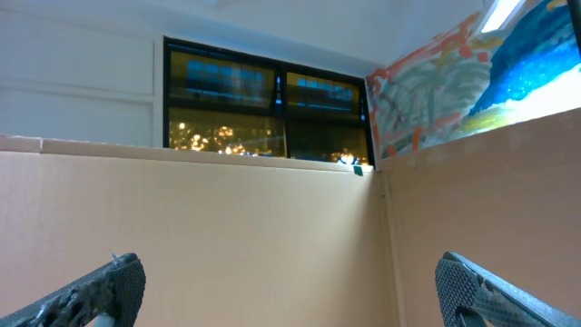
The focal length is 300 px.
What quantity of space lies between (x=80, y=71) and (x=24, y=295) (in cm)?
224.7

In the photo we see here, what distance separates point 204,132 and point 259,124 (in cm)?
54.5

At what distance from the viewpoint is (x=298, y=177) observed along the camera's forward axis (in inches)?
40.02

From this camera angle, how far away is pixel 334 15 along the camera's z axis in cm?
249.0

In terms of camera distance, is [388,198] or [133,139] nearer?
[388,198]

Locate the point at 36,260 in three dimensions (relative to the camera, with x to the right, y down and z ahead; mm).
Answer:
(-532, 200, 608)

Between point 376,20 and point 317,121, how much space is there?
110.1cm

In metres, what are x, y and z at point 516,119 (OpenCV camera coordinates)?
(1.592, -0.317, 2.052)

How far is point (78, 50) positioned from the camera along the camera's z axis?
229.2 cm

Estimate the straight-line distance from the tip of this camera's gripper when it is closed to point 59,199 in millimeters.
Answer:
757

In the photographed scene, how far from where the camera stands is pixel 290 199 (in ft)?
3.22

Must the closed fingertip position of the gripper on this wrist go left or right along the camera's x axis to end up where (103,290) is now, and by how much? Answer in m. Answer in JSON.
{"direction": "left", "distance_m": 0.048}

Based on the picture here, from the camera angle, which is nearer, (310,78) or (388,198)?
(388,198)

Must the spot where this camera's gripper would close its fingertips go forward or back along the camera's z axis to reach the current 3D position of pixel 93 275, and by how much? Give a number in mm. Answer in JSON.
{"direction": "back", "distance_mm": 20}

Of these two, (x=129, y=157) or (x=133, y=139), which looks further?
(x=133, y=139)

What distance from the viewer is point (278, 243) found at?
3.023 feet

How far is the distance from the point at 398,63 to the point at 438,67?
46.0 centimetres

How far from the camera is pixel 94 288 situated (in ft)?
0.24

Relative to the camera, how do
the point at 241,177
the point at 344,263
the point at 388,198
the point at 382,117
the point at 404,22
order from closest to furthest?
1. the point at 241,177
2. the point at 344,263
3. the point at 388,198
4. the point at 404,22
5. the point at 382,117

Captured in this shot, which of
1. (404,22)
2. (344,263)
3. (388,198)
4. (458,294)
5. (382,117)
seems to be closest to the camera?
(458,294)

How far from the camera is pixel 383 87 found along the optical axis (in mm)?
3125

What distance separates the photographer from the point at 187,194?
803 mm

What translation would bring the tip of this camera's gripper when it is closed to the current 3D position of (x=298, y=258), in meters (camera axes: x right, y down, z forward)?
(0.024, 0.269, 0.853)

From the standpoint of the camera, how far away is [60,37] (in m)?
2.25

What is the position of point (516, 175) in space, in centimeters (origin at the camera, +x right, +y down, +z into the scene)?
(63.9, 3.2, 82.4)

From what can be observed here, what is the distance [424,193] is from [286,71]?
236.9 cm

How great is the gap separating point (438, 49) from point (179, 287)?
2.79 m
